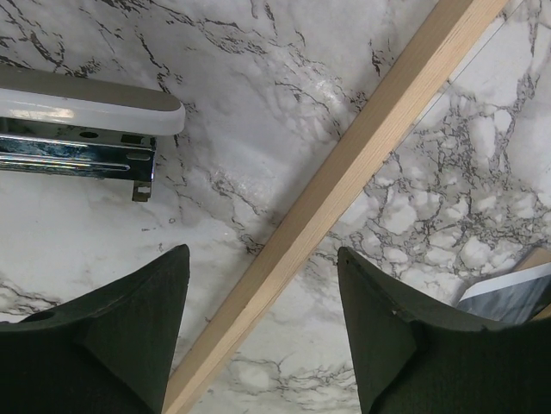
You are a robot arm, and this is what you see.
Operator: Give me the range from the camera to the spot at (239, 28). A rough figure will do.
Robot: The spot at (239, 28) appears at a camera distance of 13 cm.
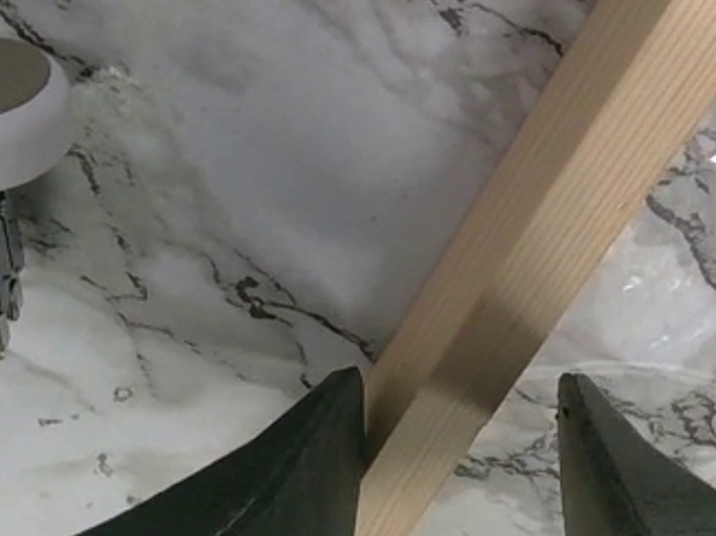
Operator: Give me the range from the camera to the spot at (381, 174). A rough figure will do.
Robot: The spot at (381, 174) appears at a camera distance of 14 cm.
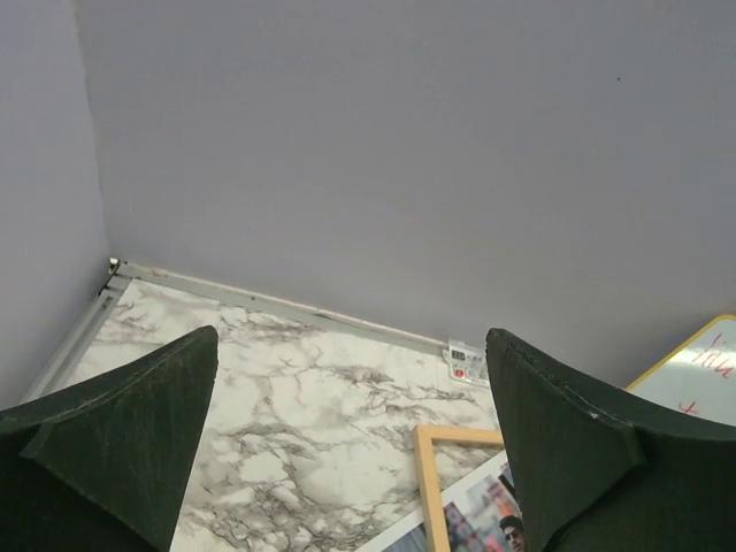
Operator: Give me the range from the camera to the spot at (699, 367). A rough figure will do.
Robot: The spot at (699, 367) appears at a camera distance of 72 cm.
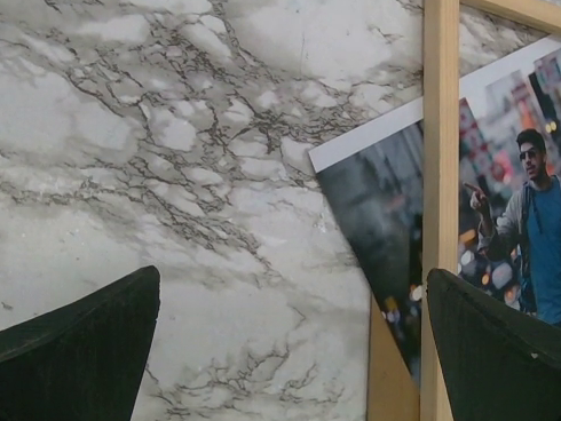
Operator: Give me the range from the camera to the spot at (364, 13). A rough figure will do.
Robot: The spot at (364, 13) appears at a camera distance of 36 cm.
